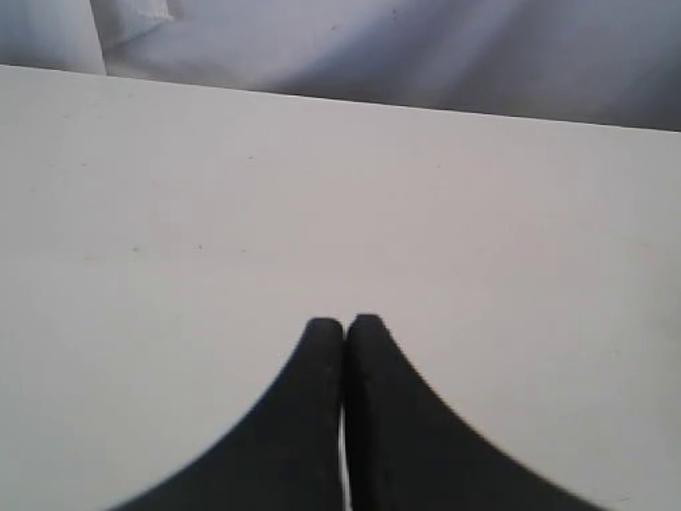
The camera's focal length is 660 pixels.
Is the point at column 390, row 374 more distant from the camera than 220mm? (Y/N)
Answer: N
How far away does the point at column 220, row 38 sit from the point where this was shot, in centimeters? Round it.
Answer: The point at column 220, row 38 sits about 82cm away.
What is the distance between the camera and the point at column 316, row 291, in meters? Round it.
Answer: Roughly 0.43m from the viewpoint.
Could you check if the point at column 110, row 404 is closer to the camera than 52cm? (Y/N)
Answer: Y
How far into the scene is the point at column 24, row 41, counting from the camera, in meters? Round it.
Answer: 0.79m or so.
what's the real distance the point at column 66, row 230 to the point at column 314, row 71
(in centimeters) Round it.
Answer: ~46cm
